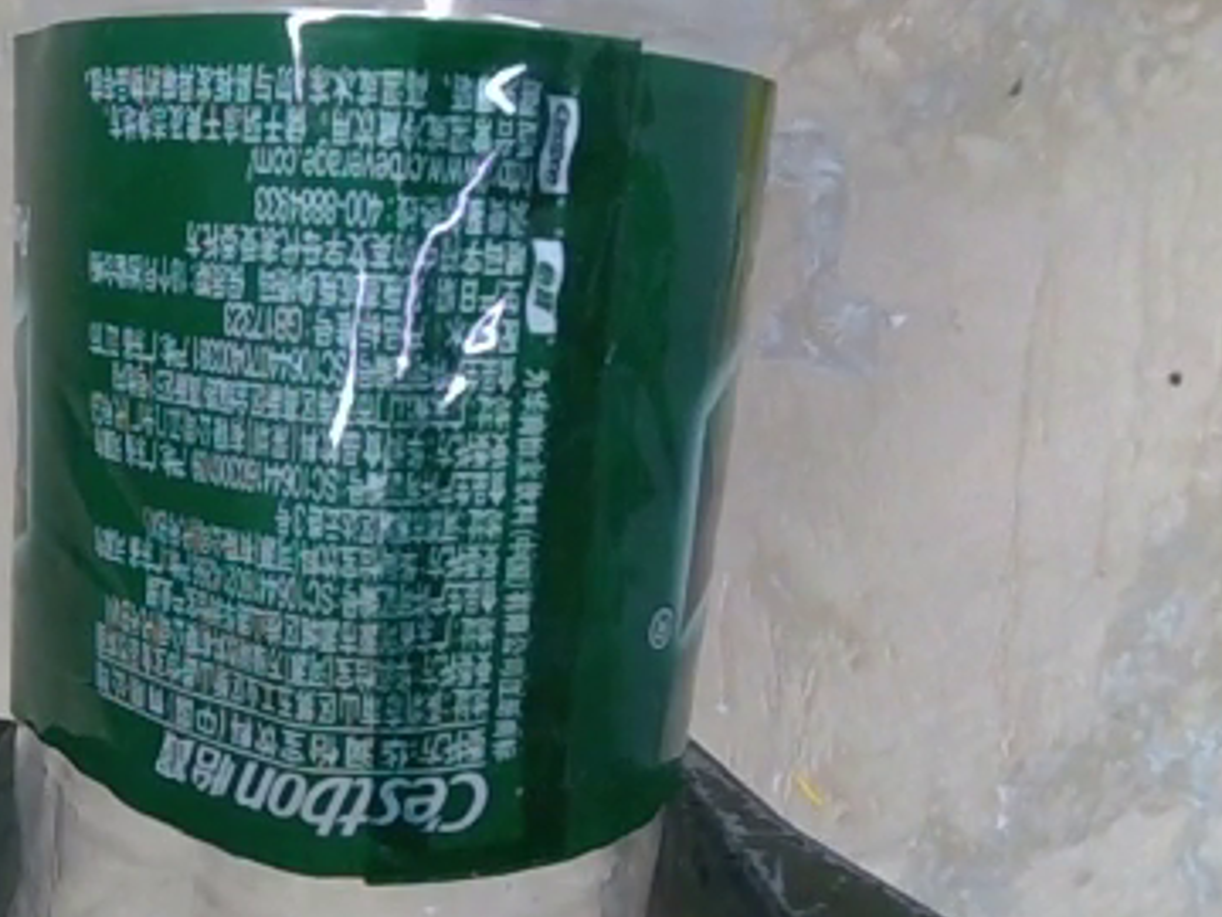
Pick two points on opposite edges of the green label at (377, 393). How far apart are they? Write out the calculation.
Actual size ~ 5.5 cm
Edges: (352, 873), (397, 18)
Size in pixels = sqrt((397 - 352)**2 + (873 - 18)**2) = 856 px
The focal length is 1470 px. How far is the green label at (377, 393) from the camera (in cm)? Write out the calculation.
Depth = focal length * actual size / size in pixels = 1470 * 5.5 / 856 = 9.4 cm
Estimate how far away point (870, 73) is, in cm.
32.6
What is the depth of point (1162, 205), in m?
0.336
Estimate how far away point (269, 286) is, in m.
0.092
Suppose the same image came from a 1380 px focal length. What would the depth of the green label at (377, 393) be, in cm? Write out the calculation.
Depth = focal length * actual size / size in pixels = 1380 * 5.5 / 856 = 8.9 cm
